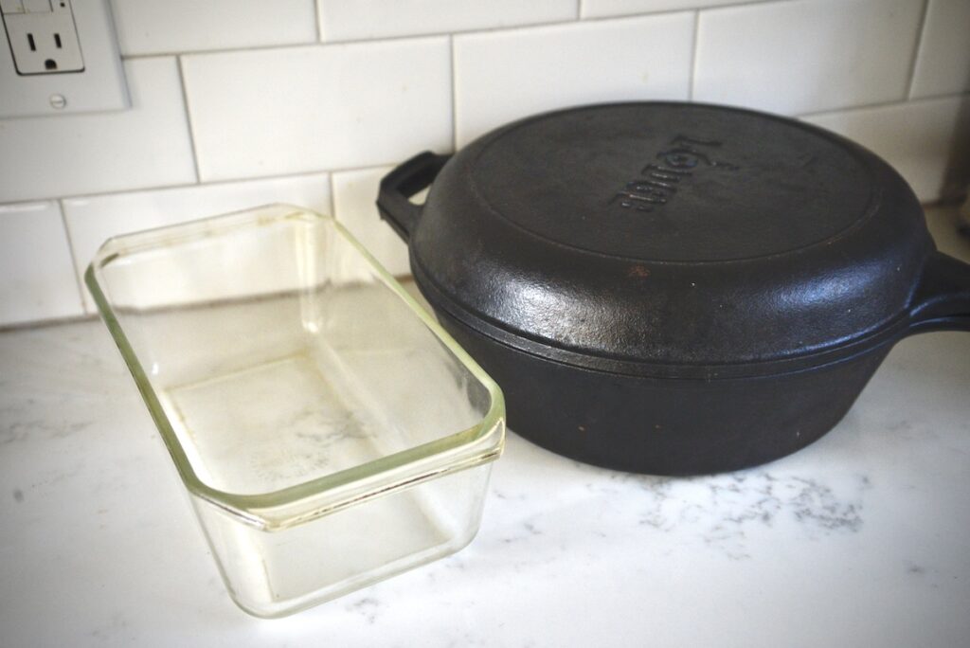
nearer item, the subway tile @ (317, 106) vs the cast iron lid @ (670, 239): cast iron lid
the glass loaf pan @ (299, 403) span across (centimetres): 15.3
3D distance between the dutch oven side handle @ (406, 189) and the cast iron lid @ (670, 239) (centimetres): 18.8
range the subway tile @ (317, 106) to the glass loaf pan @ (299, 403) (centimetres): 16.9
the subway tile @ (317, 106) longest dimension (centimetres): 14.5
